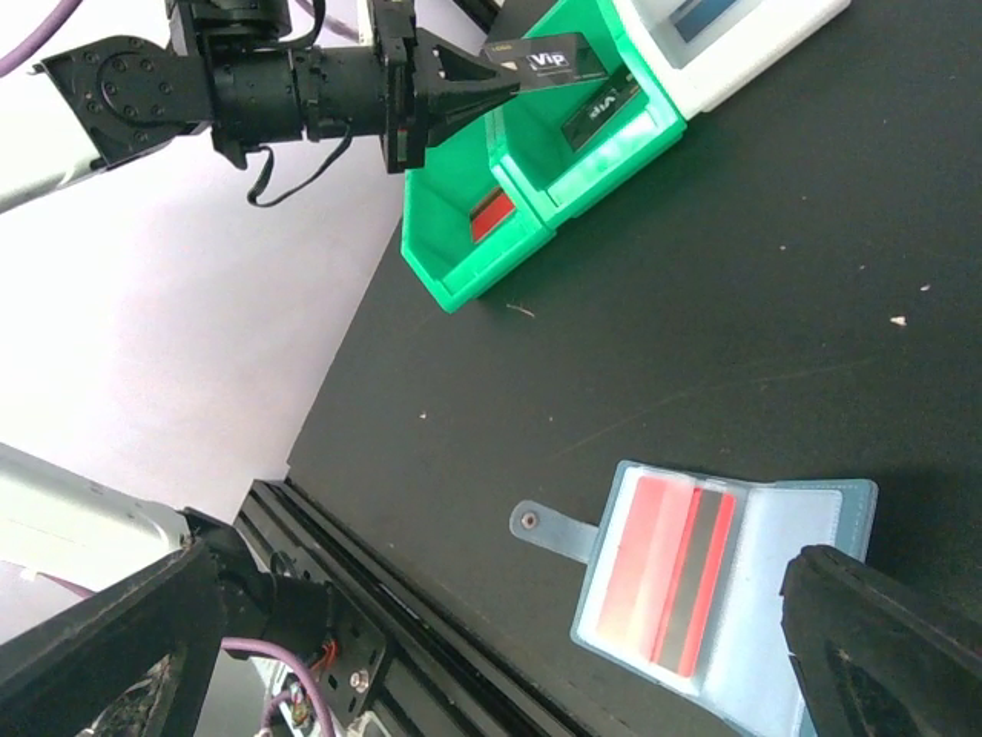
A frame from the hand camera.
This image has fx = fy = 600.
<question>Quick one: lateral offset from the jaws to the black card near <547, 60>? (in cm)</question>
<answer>Best guess: 3.5 cm right.</answer>
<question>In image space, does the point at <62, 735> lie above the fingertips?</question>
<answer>No.</answer>
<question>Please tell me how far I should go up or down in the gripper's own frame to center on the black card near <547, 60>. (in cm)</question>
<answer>It's 8.5 cm up.</answer>
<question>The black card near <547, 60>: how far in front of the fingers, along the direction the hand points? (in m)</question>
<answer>0.427 m along the approach axis.</answer>
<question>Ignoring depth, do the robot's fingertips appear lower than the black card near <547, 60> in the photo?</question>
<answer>Yes.</answer>
